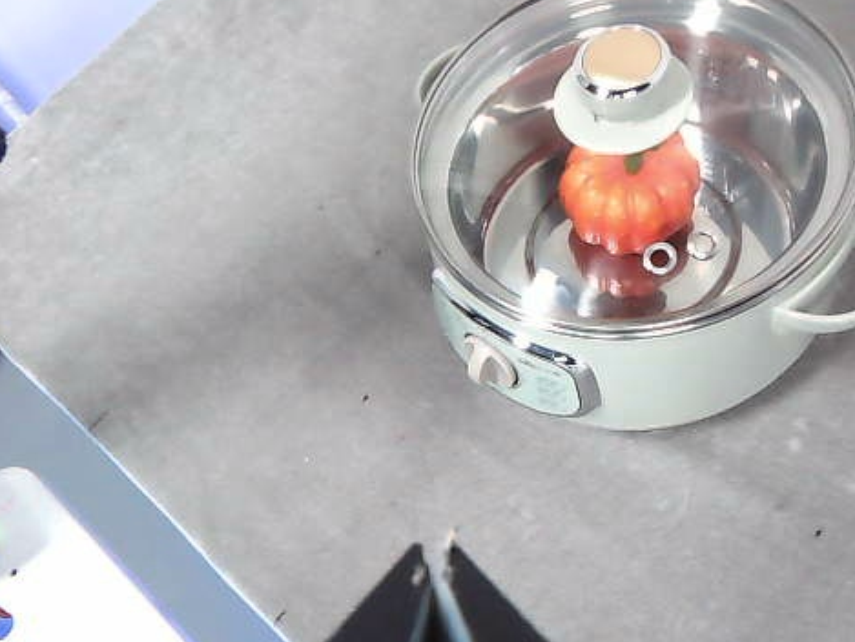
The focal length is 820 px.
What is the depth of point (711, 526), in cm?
48.9
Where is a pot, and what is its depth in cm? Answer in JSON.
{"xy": [591, 331], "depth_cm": 41.0}
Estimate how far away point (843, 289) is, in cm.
53.2
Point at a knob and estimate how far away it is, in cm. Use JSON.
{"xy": [489, 367], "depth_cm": 46.6}
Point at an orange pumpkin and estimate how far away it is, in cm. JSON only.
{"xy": [624, 203], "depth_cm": 47.7}
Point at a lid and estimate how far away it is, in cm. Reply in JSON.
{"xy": [668, 121], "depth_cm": 41.2}
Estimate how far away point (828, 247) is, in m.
0.41
